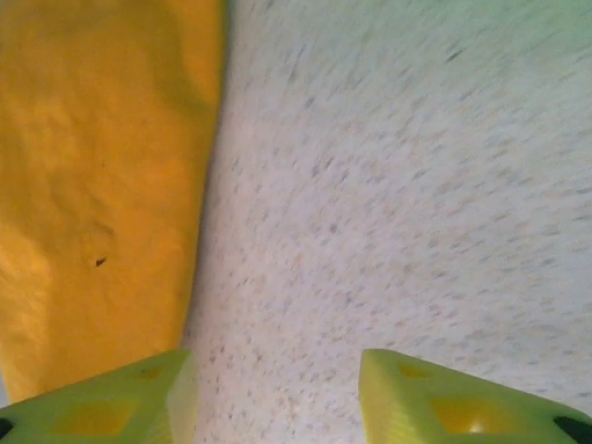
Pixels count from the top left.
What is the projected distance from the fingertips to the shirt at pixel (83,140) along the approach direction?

Roughly 18.2 cm ahead of the tips.

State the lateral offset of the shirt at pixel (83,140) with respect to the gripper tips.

I'd say 11.0 cm left.

